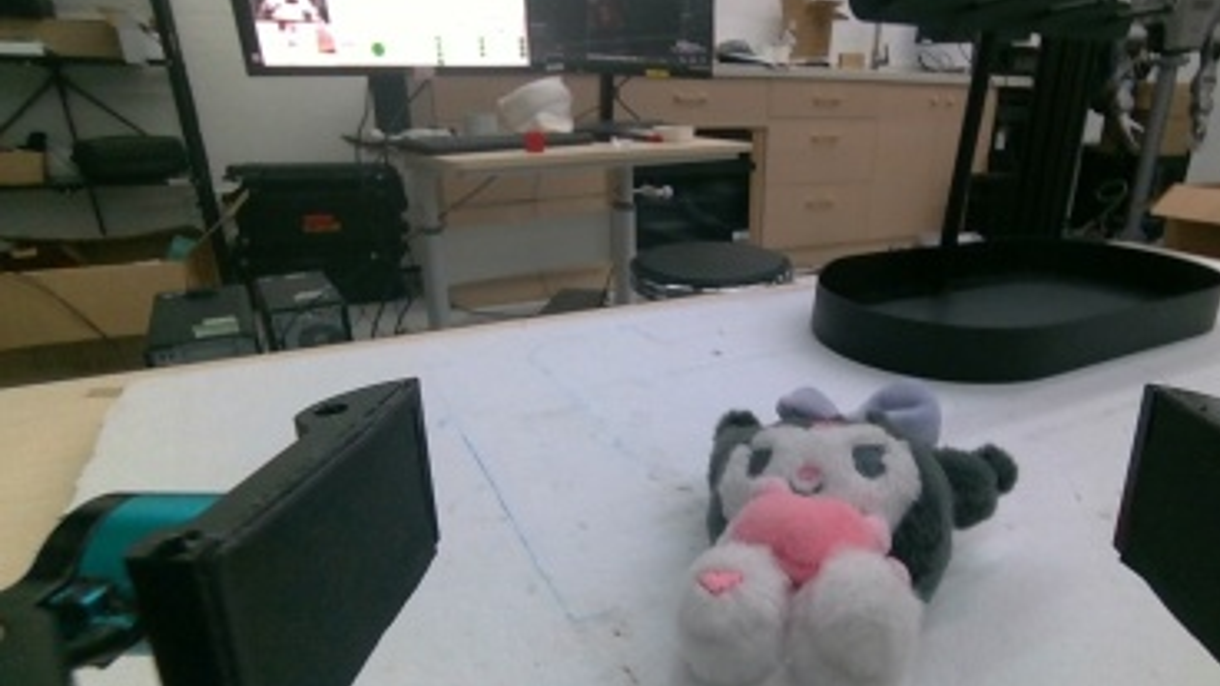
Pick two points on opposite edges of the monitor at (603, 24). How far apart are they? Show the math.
Actual size ≈ 48.7 cm
Edge pixels: (528, 24), (711, 24)
Size in the image = 711 − 528 = 183 px
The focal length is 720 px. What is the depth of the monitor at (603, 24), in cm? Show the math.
Depth = focal length × actual size / size in the image = 720 × 48.7 / 183 = 191.6 cm
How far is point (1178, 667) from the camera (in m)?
0.180
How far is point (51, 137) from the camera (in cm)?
238.4
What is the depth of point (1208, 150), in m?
3.711
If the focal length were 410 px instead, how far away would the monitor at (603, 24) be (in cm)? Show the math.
Depth = focal length × actual size / size in the image = 410 × 48.7 / 183 = 109.1 cm
